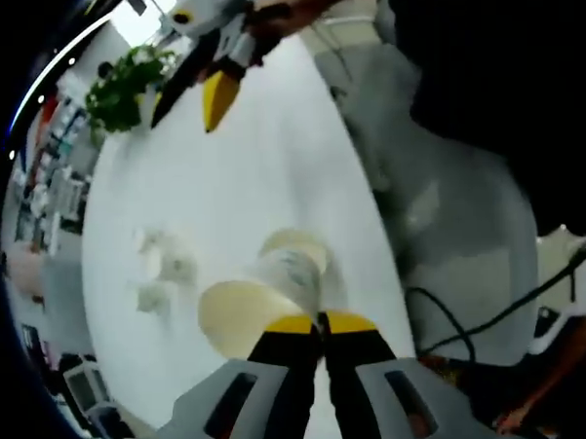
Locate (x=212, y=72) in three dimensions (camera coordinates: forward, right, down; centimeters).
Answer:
(13.6, -7.4, -12.6)

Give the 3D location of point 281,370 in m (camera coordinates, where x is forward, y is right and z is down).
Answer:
(0.054, -0.005, 0.049)

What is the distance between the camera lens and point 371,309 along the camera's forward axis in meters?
0.25

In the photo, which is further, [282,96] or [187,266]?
[282,96]

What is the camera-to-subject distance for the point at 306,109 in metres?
0.37

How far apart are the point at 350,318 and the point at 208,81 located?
19.7 cm

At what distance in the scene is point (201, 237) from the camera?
35.9 centimetres

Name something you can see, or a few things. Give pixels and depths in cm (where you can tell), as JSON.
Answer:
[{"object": "held paper cup", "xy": [255, 300], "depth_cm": 9.3}, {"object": "green potted plant", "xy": [124, 78]}]

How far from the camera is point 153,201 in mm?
435

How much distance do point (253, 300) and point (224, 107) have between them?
0.14 metres

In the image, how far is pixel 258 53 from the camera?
0.19m

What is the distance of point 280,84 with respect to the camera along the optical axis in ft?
1.35

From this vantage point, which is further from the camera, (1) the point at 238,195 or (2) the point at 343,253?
(1) the point at 238,195

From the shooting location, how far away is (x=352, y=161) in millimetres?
313

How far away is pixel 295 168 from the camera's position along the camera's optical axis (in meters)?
0.34

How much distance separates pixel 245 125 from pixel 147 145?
1.313 ft

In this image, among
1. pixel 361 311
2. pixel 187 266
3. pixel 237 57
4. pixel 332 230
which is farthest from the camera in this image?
pixel 187 266

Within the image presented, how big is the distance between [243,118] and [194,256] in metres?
0.30
